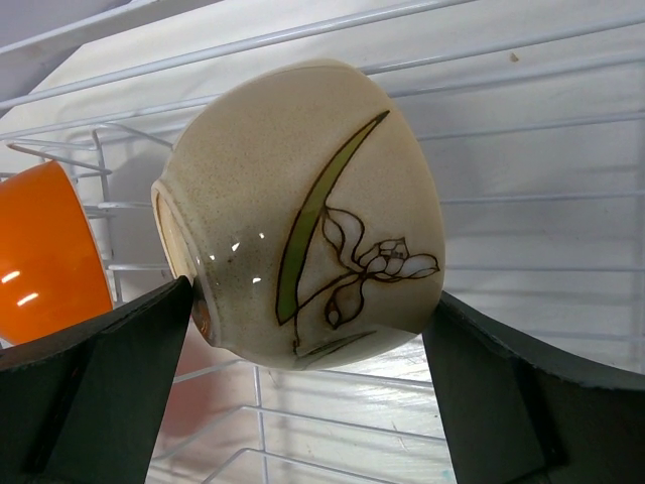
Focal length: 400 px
Question: From the tips of the fingers, how far is it to the flowered beige bowl at pixel (296, 204), in cm? Leave out the unit.
Answer: 5.3

Question: Along the direction of approach, how far does the orange bowl at pixel (54, 287) lie ahead of the tips, in cm? Leave out the unit.
Answer: 2.2

Question: Please say whether the orange bowl at pixel (54, 287) lies to the right of the robot's hand. (yes/no)
Answer: no

